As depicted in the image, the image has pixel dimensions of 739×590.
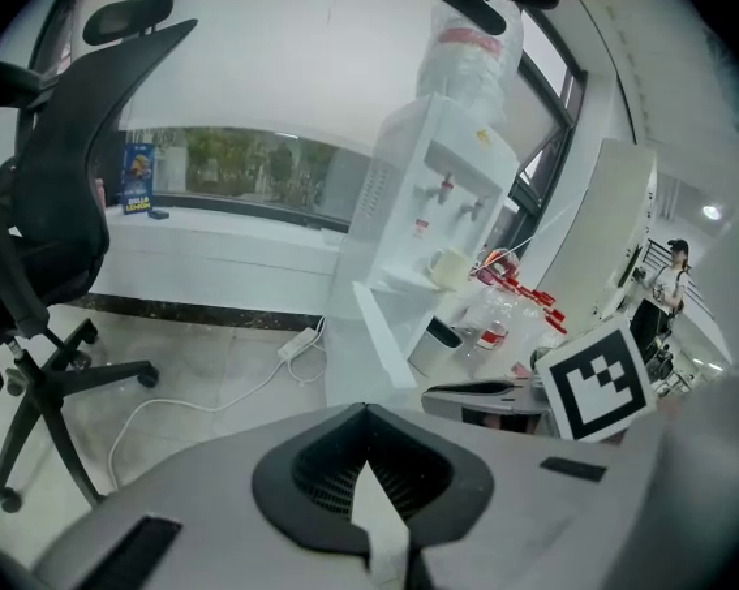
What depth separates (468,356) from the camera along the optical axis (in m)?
1.023

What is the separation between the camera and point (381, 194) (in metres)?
0.445

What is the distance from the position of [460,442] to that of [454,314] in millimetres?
1129

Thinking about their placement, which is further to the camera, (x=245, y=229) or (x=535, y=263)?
(x=535, y=263)

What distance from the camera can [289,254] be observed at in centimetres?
64.6

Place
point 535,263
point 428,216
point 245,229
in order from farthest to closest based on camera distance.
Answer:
point 535,263
point 245,229
point 428,216

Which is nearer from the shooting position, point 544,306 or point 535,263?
point 544,306

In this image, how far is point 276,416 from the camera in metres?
0.489

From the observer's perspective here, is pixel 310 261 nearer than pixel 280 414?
No

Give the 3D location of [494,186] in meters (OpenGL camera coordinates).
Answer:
(0.312, 0.275, -0.417)

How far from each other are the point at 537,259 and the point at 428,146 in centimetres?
145.4

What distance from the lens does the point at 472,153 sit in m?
0.351

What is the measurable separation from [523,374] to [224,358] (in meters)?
1.212

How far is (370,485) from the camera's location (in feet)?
1.386

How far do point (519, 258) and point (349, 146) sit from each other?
4.751 ft

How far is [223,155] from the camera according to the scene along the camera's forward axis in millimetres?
663

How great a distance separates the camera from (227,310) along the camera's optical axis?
666 mm

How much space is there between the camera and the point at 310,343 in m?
0.745

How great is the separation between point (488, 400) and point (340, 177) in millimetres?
1034

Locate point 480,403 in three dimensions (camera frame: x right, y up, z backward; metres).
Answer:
(0.092, -0.088, -0.136)

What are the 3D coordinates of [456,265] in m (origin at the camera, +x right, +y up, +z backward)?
(0.209, 0.073, -0.450)

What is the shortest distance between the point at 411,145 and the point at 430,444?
457 millimetres

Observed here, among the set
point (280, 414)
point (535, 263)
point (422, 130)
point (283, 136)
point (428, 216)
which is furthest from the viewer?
point (535, 263)
